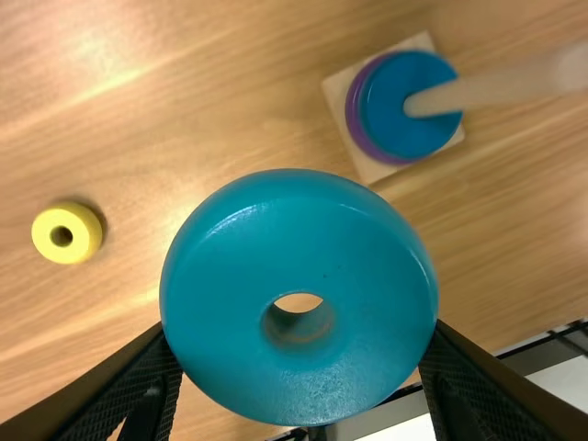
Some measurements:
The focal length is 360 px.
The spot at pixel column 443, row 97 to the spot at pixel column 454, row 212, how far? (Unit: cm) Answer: Roughly 14.7 cm.
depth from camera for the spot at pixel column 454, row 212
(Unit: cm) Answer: Roughly 30.3 cm.
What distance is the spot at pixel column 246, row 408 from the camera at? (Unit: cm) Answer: Roughly 8.1 cm.
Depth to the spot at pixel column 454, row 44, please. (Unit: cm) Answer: Roughly 27.3 cm.
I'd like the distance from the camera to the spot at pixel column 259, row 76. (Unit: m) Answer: Roughly 0.271 m.
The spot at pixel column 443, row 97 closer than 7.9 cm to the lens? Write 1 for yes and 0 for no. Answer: 0
